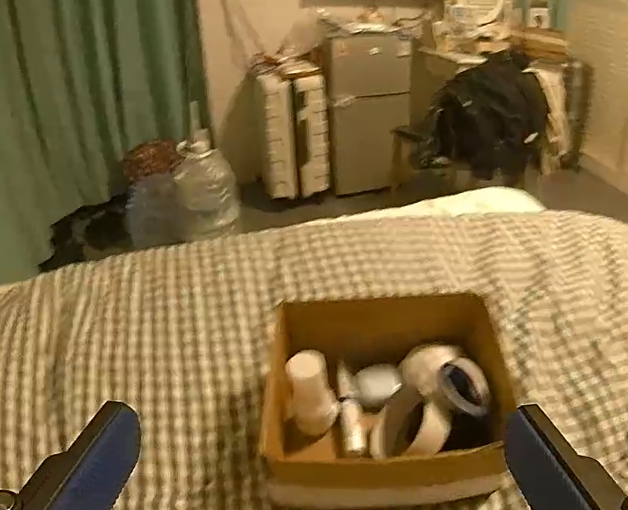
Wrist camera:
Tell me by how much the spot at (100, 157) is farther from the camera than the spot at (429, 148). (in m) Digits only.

0.74

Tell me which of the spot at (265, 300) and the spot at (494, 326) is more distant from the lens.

spot at (265, 300)

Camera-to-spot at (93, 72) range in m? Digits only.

2.02

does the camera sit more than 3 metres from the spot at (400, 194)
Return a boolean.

false

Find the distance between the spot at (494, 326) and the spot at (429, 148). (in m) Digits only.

1.18

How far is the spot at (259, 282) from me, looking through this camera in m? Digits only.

0.63

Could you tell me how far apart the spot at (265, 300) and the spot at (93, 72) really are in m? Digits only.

2.02

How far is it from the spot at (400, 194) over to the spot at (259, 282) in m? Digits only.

1.60

